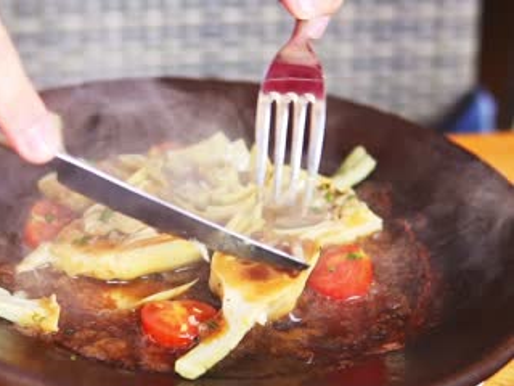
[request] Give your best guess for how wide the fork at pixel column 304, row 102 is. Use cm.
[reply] That'd be about 2.7 centimeters.
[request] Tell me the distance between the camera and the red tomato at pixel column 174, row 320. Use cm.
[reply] Roughly 54.8 centimeters.
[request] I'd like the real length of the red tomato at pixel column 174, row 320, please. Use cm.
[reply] Roughly 2.6 centimeters.
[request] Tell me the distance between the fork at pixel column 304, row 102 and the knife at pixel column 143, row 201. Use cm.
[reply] 8.8 centimeters or so.
